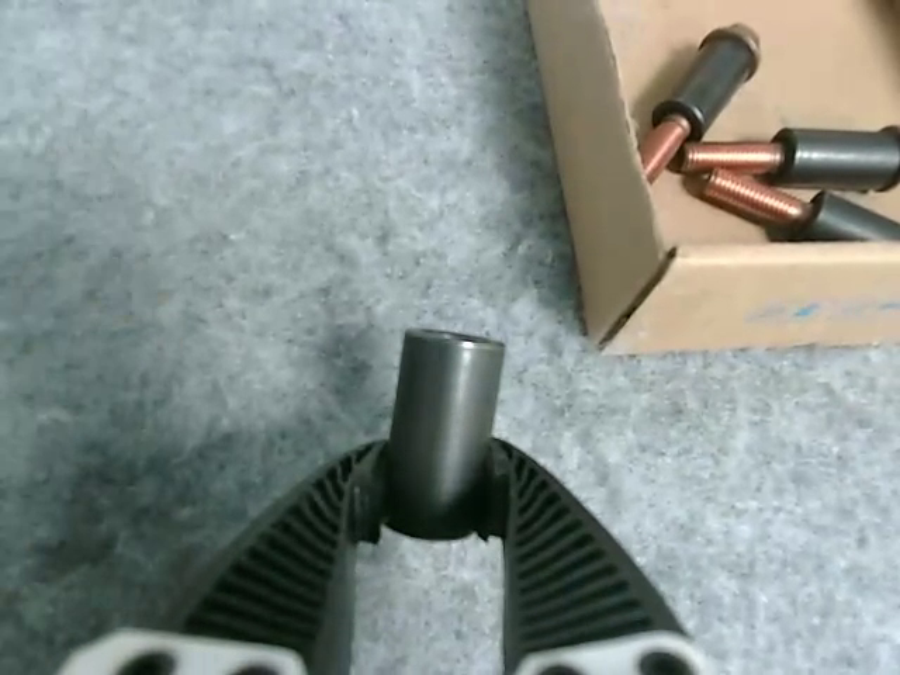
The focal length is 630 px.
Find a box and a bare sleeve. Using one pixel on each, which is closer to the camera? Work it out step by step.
Box: pixel (605, 184), depth ≈ 15.9 cm
Bare sleeve: pixel (443, 423), depth ≈ 11.4 cm
Compare the depths: 11.4 < 15.9
Closer to the camera: bare sleeve
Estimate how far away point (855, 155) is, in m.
0.19
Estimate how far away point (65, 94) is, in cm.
18.4
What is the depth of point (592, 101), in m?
0.17
